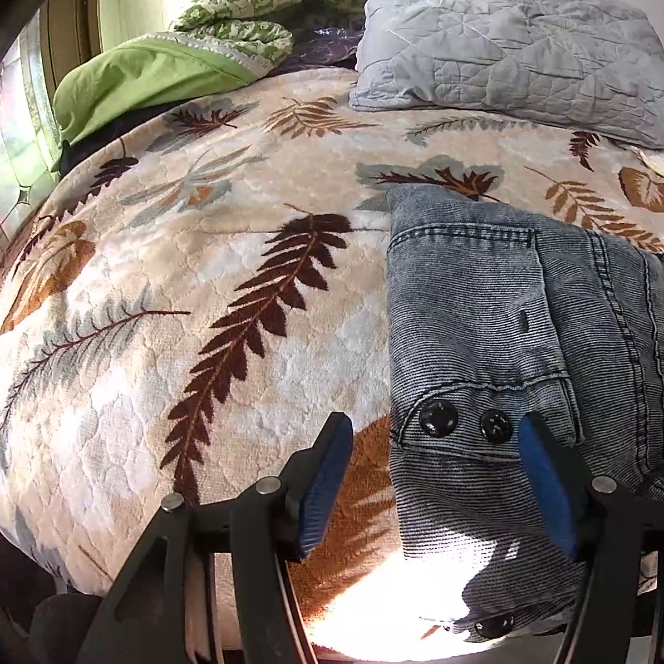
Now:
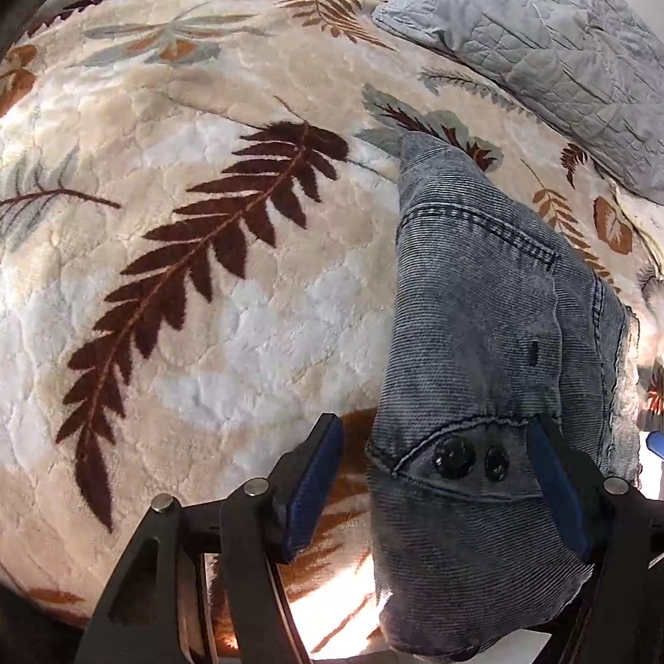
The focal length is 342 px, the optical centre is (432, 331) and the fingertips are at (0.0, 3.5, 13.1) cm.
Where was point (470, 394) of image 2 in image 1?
[449, 364]
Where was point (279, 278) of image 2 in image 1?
[312, 330]
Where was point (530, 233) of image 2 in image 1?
[497, 222]
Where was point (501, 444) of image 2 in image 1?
[500, 408]
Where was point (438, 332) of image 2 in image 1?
[411, 323]
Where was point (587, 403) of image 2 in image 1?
[599, 351]
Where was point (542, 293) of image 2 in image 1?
[524, 267]
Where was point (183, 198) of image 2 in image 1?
[233, 295]
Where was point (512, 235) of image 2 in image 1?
[477, 231]
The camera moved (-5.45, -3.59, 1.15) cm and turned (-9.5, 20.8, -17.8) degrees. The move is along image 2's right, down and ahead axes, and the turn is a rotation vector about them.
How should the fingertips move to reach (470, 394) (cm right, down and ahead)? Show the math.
Match in image 1: (449, 364)
Lens distortion: small
With the camera's turn undone = (449, 364) rotated by (9.5, -20.8, 17.8) degrees = (320, 291)
Shift in x = 320 − 470 = -150 px
Pixels from centre = 320 − 432 = -112 px
Depth = (focal length × move right − pixels from centre × move ahead) / shift = (342 × (-5.45) − (-112) × 1.15) / (-150) = (-1863.9 − (-128.8)) / (-150) = -1735.1 / (-150) = 11.6 cm
Right of the camera = (x − centre x) × depth / focal length = (470 − 432) × 11.6 / 342 = 1.3 cm
Down from the camera = (y − centre y) × depth / focal length = (394 − 331) × 11.6 / 342 = 2.1 cm
Offset = (right, down, depth) − fingertips = (1.3, 2.1, 11.6) − (0.0, 3.5, 13.1) = (1.3, -1.4, -1.5) cm
If I closed now, would that point be between the fingertips? maybe
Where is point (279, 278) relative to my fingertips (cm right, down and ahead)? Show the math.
Match in image 1: (312, 330)
Lens distortion: large, but it has little effect on this depth
With the camera's turn undone = (312, 330) rotated by (9.5, -20.8, 17.8) degrees = (158, 197)
Shift in x = 158 − 279 = -121 px
Pixels from centre = 158 − 432 = -274 px
Depth = (focal length × move right − pixels from centre × move ahead) / shift = (342 × (-5.45) − (-274) × 1.15) / (-121) = (-1863.9 − (-315.1)) / (-121) = -1548.8 / (-121) = 12.8 cm
Right of the camera ≈ -6.2 cm
Down from the camera ≈ -2.1 cm
Offset = (right, down, depth) − fingertips = (-6.2, -2.1, 12.8) − (0.0, 3.5, 13.1) = (-6.2, -5.6, -0.3) cm
If I closed now, would that point be between the fingertips? no
